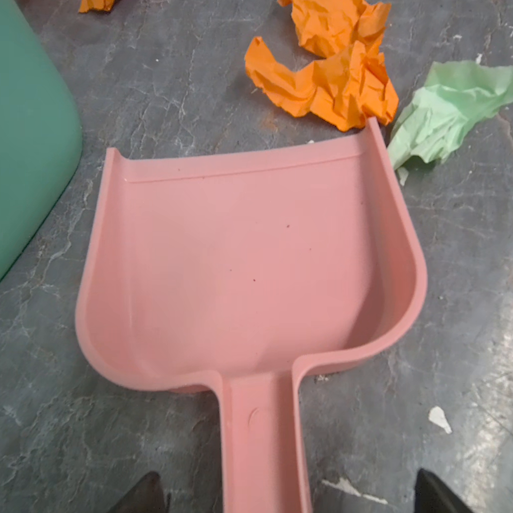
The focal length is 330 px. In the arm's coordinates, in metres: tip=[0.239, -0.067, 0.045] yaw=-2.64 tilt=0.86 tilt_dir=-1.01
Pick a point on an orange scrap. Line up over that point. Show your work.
Orange scrap: at (342, 87)
Where the gripper would land: (290, 484)
Offset right in the image: about 0.031 m
Offset up in the image: about 0.188 m
Image right, in the arm's axes = (cos(yaw), sin(yaw)) = (cos(-2.64), sin(-2.64)) = (-0.877, -0.481)
Image up, in the arm's axes = (-sin(yaw), cos(yaw)) = (0.481, -0.877)
Move = offset right * image right + offset up * image up = 0.031 * (-0.877, -0.481) + 0.188 * (0.481, -0.877) = (0.063, -0.180) m
Target = tip + move = (0.239, -0.067) + (0.063, -0.180) = (0.302, -0.247) m
Length of the move = sqrt(0.063^2 + (-0.180)^2) = 0.191 m
Lined up before moving (within 0.02 m)? 0.191 >= 0.02, so no
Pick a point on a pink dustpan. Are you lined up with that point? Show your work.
Pink dustpan: at (256, 273)
Where the gripper would land: (290, 484)
Offset right in the image: about -0.017 m
Offset up in the image: about 0.083 m
Image right, in the arm's axes = (cos(yaw), sin(yaw)) = (cos(-2.64), sin(-2.64)) = (-0.877, -0.481)
Image up, in the arm's axes = (-sin(yaw), cos(yaw)) = (0.481, -0.877)
Move = offset right * image right + offset up * image up = -0.017 * (-0.877, -0.481) + 0.083 * (0.481, -0.877) = (0.055, -0.065) m
Target = tip + move = (0.239, -0.067) + (0.055, -0.065) = (0.294, -0.132) m
Length of the move = sqrt(0.055^2 + (-0.065)^2) = 0.085 m
Lined up (within 0.02 m)? 0.085 >= 0.02, so no
